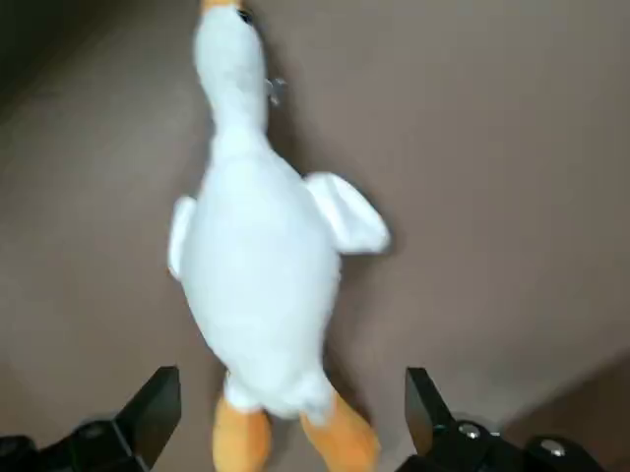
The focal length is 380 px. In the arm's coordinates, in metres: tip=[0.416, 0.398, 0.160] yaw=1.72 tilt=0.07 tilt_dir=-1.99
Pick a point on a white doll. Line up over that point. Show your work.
White doll: at (261, 238)
Spot straight below the gripper: (310, 316)
Gap right in the picture ~ -0.027 m
Gap up in the picture ~ 0.050 m
Picture right, in the arm's axes = (cos(yaw), sin(yaw)) = (cos(1.72), sin(1.72)) = (-0.149, 0.989)
Picture up, in the arm's axes = (-sin(yaw), cos(yaw)) = (-0.989, -0.149)
Move = gap right * picture right + gap up * picture up = -0.027 * (-0.149, 0.989) + 0.050 * (-0.989, -0.149) = (-0.045, -0.034) m
Target = tip + move = (0.416, 0.398) + (-0.045, -0.034) = (0.371, 0.364) m
Length of the move = sqrt((-0.045)**2 + (-0.034)**2) = 0.056 m
Already lined up (within 0.02 m)? 0.056 >= 0.02, so no
